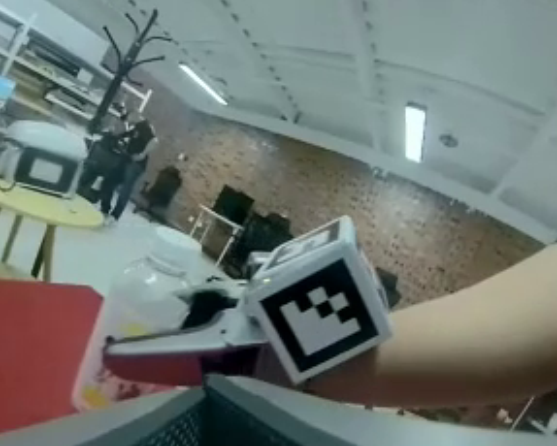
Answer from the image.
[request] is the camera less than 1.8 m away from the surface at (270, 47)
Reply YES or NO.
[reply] NO.
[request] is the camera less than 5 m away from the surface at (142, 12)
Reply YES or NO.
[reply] YES.
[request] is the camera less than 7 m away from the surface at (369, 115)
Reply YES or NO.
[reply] YES.
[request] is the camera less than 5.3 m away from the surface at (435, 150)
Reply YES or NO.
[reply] YES.
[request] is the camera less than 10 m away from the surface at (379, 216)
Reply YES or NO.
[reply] YES.
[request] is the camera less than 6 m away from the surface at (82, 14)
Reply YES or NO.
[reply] YES.
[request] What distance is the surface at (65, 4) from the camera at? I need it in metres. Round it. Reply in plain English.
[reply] The depth of the surface at (65, 4) is 2.8 m.
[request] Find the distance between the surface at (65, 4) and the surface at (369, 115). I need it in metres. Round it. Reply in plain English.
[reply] The 3D distance between the surface at (65, 4) and the surface at (369, 115) comes to 4.3 m.
